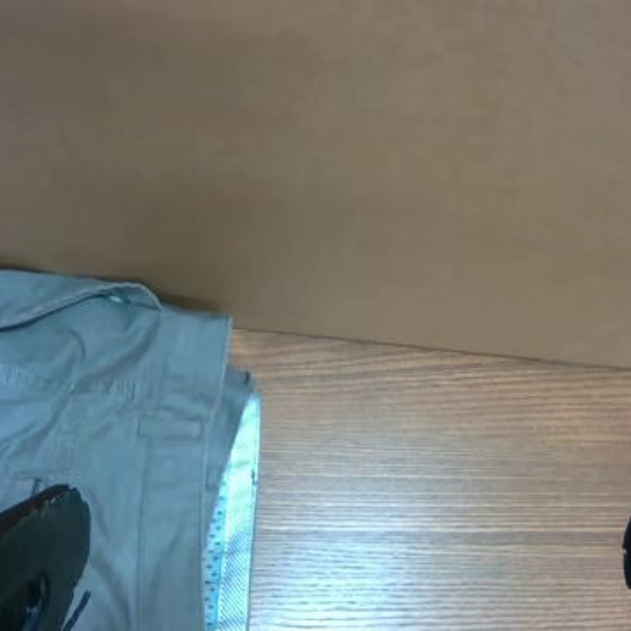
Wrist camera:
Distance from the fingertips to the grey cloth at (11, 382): 13.7 inches.
